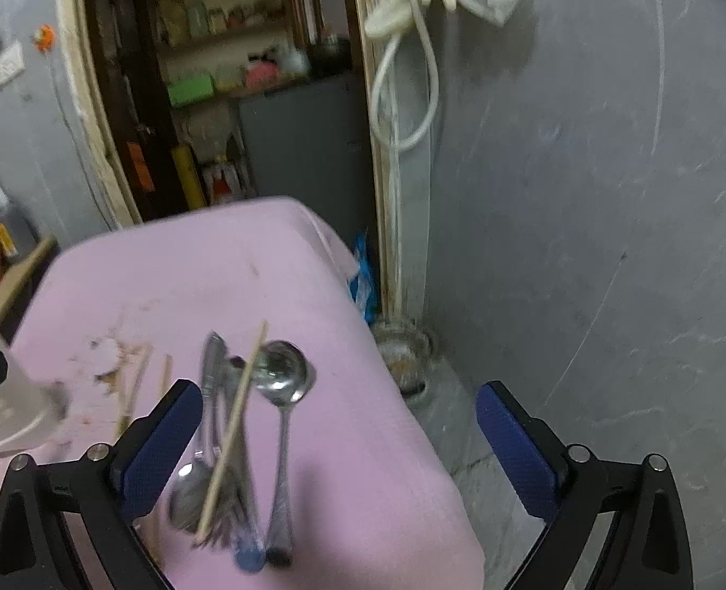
How far is pixel (456, 202) located from pixel (472, 346)?
Options: 41.6 cm | 15.2 cm | 9.2 cm | 25.2 cm
Answer: 41.6 cm
Tell me the distance from the camera to pixel (472, 346).
Options: 165.2 cm | 93.0 cm
Answer: 93.0 cm
How far do you reckon pixel (396, 61) is from pixel (215, 250)?
Options: 7.9 cm | 15.9 cm | 64.4 cm | 32.0 cm
Answer: 64.4 cm
Pixel (338, 354) from pixel (518, 186), distance?
Options: 51.3 cm | 75.0 cm | 109.9 cm
Answer: 51.3 cm
Quick one: depth of pixel (396, 61)?
Options: 37.6 cm | 65.6 cm | 199.8 cm | 114.4 cm
Answer: 65.6 cm
Which is further off, pixel (456, 202) or pixel (518, 186)?
Options: pixel (456, 202) | pixel (518, 186)
Answer: pixel (456, 202)
Which is farther away in this picture, pixel (215, 250) or pixel (338, 354)?
Options: pixel (215, 250) | pixel (338, 354)
Answer: pixel (215, 250)
